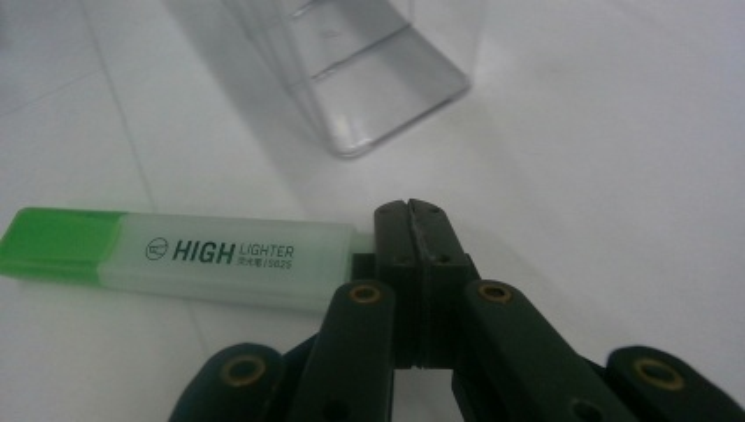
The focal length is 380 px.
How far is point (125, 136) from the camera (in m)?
0.151
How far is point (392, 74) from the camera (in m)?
0.148
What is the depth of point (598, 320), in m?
0.101
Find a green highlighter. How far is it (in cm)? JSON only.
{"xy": [269, 262], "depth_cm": 10.6}
